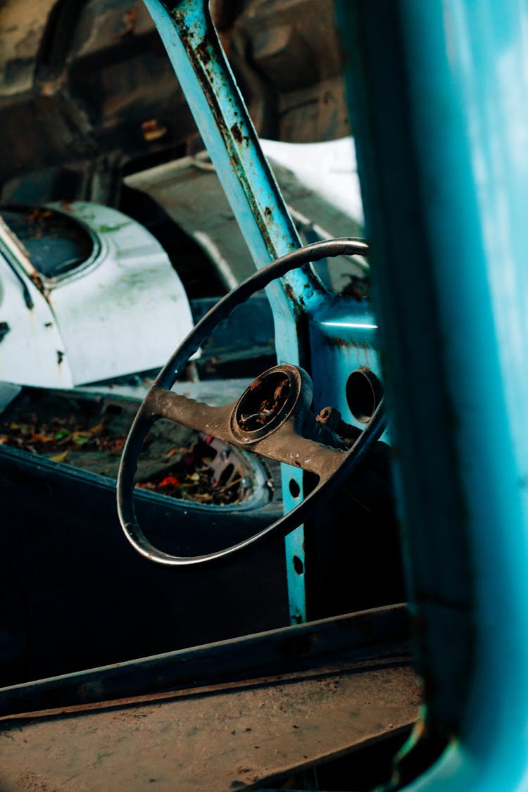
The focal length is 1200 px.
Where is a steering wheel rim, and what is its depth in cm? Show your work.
Position in the image: (167, 384)
Edge pixels: (158, 562), (326, 241)
Size in pixels = √((326 − 158)² + (562 − 241)²) = 362 px
Actual size ≈ 41.6 cm
Distance = focal length × actual size ÷ size in pixels = 1200 × 41.6 ÷ 362 = 137.9 cm
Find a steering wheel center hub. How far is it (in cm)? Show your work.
Position in the image: (266, 404)
Edge pixels: (236, 438), (296, 368)
Size in pixels = √((296 − 236)² + (438 − 368)²) = 92 px
Actual size ≈ 10.1 cm
Distance = focal length × actual size ÷ size in pixels = 1200 × 10.1 ÷ 92 = 131.7 cm
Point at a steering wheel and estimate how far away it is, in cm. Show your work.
Position in the image: (248, 417)
Edge pixels: (160, 562), (355, 241)
Size in pixels = √((355 − 160)² + (562 − 241)²) = 376 px
Actual size ≈ 41.1 cm
Distance = focal length × actual size ÷ size in pixels = 1200 × 41.1 ÷ 376 = 131.2 cm
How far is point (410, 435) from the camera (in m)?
0.78
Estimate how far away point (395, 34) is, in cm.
74.9
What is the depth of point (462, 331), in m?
0.77
